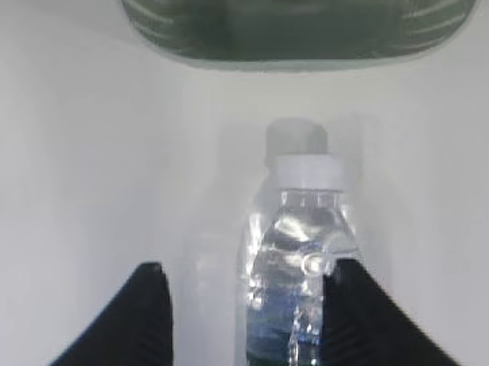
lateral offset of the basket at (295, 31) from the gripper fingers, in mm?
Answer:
31 millimeters to the right or so.
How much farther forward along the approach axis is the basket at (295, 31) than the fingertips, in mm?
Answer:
Approx. 231 millimeters.
